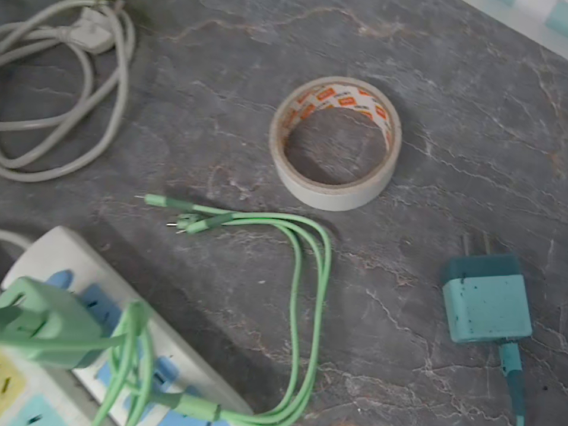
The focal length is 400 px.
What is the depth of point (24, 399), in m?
0.233
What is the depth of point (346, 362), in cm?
25.1
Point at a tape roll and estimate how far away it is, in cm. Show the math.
Position in the image: (331, 92)
Edges: (335, 76), (335, 211)
Size in pixels = 211 - 76 = 135 px
True size ≈ 9.4 cm
Depth = focal length · true size / size in pixels = 400 · 9.4 / 135 = 27.9 cm
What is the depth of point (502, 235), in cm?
26.8
